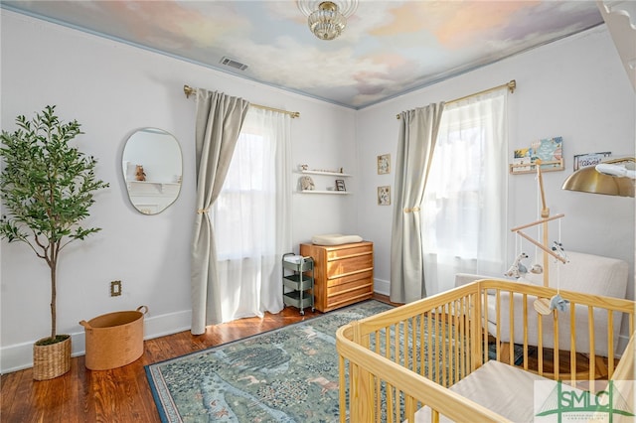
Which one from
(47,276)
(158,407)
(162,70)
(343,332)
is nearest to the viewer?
(343,332)

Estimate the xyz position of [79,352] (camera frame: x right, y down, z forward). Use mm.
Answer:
(-1887, 1123, 2354)

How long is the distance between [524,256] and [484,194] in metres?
1.57

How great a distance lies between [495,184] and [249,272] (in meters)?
2.64

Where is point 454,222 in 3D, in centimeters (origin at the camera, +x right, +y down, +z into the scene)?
(147, 12, 319)

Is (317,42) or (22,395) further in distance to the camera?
(317,42)

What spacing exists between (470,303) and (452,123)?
220 cm

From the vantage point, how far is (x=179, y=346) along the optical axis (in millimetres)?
2494

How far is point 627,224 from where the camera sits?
2207mm

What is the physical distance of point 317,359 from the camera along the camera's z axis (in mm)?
2256

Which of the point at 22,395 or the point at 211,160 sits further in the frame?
the point at 211,160

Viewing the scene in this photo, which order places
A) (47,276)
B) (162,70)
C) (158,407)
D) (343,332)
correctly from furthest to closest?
(162,70) > (47,276) > (158,407) > (343,332)

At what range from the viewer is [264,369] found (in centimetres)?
212

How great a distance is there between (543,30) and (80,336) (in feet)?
14.5

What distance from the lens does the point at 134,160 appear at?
8.39 feet

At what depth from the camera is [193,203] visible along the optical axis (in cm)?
287

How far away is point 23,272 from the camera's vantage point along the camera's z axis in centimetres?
216

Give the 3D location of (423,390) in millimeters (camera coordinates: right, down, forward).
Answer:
(272, 461, 763)

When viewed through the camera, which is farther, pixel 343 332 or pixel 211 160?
pixel 211 160

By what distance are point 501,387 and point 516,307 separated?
30.2 inches

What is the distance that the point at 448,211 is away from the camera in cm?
324

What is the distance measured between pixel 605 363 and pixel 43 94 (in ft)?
14.3

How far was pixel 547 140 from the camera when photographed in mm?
2570
